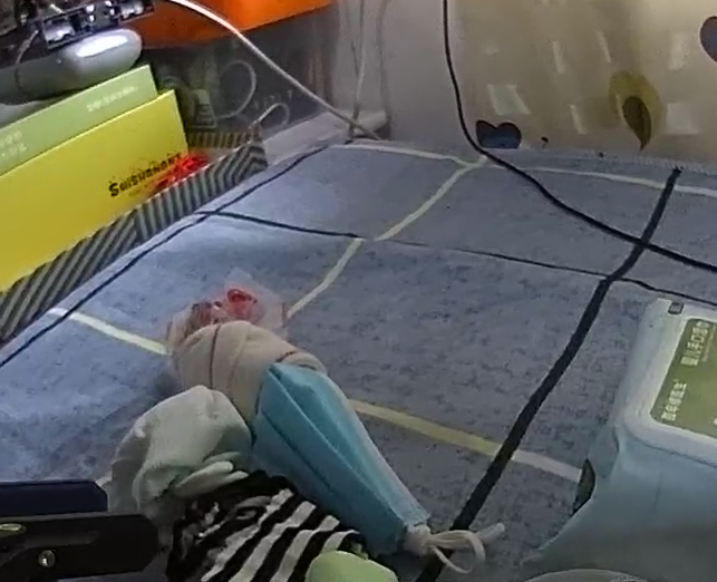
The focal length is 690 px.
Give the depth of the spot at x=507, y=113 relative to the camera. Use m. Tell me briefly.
Estimated at 0.640 m.

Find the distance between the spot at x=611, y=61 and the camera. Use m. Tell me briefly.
Maybe 0.559 m.

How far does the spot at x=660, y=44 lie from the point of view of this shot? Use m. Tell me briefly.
0.516 m, roughly.

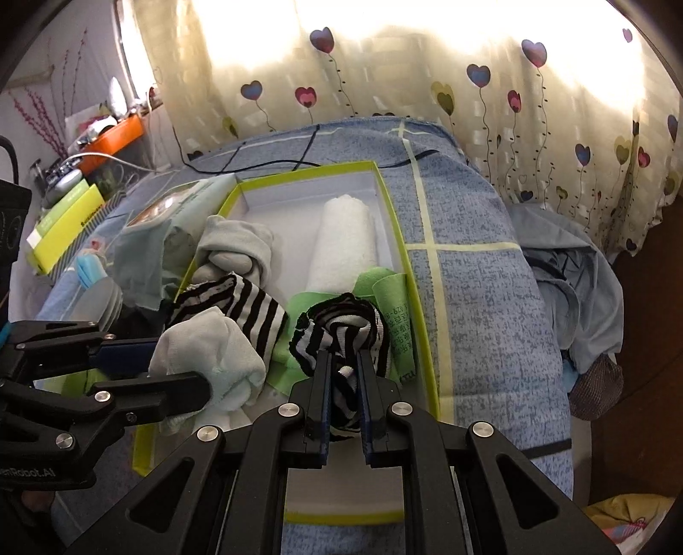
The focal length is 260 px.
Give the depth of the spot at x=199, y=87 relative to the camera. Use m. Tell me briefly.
Estimated at 0.387 m.

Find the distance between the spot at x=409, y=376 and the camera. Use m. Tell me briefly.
Maybe 0.121 m.

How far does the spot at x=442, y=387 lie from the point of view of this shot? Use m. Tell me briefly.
0.128 m, roughly.

